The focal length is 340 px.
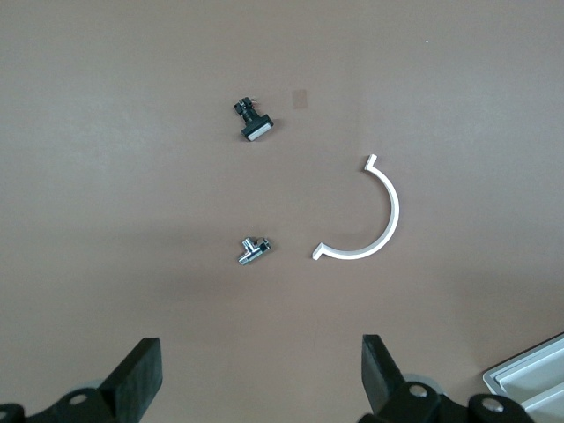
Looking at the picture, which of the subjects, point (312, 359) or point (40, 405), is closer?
point (312, 359)

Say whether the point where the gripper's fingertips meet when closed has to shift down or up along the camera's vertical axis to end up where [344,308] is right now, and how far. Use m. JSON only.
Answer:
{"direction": "down", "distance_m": 0.101}

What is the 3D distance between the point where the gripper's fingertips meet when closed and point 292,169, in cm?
42.8

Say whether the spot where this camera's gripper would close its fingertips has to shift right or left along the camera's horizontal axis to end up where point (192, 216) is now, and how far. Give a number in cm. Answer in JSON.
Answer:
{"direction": "left", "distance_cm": 14.9}

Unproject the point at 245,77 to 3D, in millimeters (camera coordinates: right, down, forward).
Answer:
(-64, -225, 554)

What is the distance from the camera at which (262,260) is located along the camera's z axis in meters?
0.59

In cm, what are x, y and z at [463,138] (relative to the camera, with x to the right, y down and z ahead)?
(28.5, -12.2, 54.3)

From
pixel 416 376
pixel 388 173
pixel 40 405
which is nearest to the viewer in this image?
pixel 388 173

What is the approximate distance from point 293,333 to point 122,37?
1.904 feet

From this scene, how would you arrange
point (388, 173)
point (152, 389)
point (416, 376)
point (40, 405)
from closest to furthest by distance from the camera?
point (152, 389)
point (388, 173)
point (416, 376)
point (40, 405)

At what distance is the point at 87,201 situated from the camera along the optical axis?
60.1 cm

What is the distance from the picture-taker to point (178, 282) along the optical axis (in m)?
0.61

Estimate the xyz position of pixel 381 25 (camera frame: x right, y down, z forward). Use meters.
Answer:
(0.151, -0.296, 0.529)

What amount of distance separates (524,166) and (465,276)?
0.657 feet

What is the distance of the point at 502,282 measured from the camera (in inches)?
22.38

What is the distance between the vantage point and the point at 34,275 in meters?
0.63

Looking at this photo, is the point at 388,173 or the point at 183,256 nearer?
the point at 388,173

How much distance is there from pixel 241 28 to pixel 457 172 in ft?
1.38

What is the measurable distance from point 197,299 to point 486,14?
0.66 m

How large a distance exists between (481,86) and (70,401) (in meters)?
0.62

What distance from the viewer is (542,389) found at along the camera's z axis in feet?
1.82

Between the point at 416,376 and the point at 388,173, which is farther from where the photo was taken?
the point at 416,376

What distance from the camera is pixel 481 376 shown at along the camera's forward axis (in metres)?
0.59

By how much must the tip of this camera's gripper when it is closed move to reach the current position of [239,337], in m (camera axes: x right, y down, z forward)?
(-0.072, 0.158, 0.451)

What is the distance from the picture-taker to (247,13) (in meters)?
0.54

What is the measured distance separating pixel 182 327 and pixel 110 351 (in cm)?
15.2

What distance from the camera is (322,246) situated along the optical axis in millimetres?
570
